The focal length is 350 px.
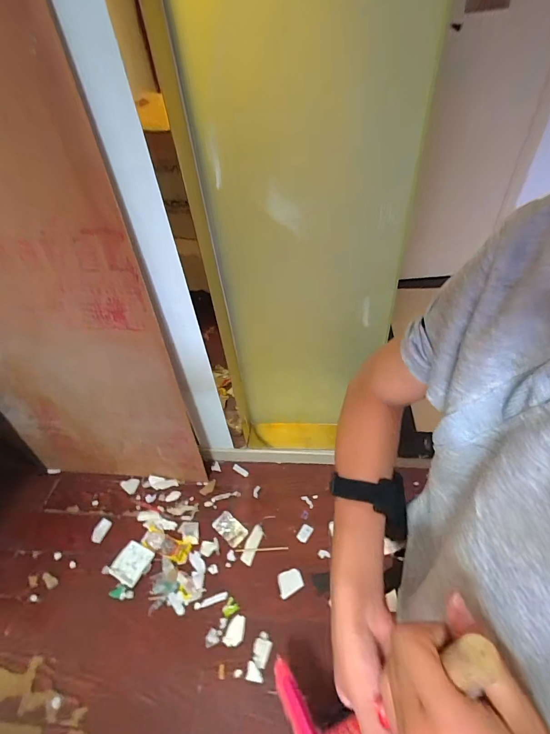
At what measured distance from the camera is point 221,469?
154.2 centimetres

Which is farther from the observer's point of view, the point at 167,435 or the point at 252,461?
the point at 252,461

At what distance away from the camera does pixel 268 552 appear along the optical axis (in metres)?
1.279

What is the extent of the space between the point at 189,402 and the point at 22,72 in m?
0.973

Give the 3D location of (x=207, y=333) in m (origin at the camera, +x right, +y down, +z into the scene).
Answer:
(-0.336, -0.169, 1.758)

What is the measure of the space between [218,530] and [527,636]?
1273mm

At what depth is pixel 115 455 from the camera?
1.479 m

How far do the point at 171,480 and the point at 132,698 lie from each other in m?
0.679

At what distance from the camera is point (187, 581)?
122.6 cm

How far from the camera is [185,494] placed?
4.773ft

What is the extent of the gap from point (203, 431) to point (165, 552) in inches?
18.00

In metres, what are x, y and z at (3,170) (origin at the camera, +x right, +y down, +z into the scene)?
(-0.598, -0.433, 0.778)

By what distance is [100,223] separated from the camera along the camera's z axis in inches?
32.81

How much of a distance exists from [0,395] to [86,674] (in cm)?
97.0

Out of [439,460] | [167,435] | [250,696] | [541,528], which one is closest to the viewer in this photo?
[541,528]

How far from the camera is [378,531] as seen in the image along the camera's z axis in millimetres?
357

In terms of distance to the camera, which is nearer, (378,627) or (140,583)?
(378,627)

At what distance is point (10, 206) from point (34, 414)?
834 mm

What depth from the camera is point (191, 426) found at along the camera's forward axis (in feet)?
4.480

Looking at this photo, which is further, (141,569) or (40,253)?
(141,569)

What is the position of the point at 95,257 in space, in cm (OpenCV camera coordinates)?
(-45.7, -27.9, 89.7)

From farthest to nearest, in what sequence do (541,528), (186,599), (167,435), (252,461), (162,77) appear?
(252,461)
(167,435)
(186,599)
(162,77)
(541,528)

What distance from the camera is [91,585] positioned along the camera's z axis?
1.253 metres
